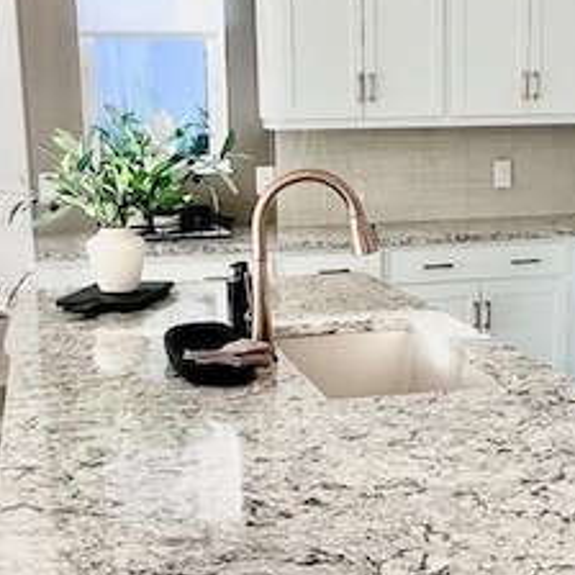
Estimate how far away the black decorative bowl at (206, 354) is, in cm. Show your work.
Opposite edges: (165, 353), (259, 353)
True size ≈ 19.5 cm
Size in pixels = 259 − 165 = 94 px
Focal length ≈ 1160 px
Distance = focal length × true size / size in pixels = 1160 × 19.5 / 94 = 240.6 cm
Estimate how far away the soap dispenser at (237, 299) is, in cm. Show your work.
Opposite edges: (238, 261), (241, 337)
True size ≈ 17.7 cm
Size in pixels = √((241 − 238)² + (337 − 261)²) = 76 px
Distance = focal length × true size / size in pixels = 1160 × 17.7 / 76 = 270.2 cm
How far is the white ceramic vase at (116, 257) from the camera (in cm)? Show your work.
Opposite edges: (116, 227), (116, 295)
True size ≈ 18.6 cm
Size in pixels = 295 − 227 = 68 px
Distance = focal length × true size / size in pixels = 1160 × 18.6 / 68 = 317.3 cm
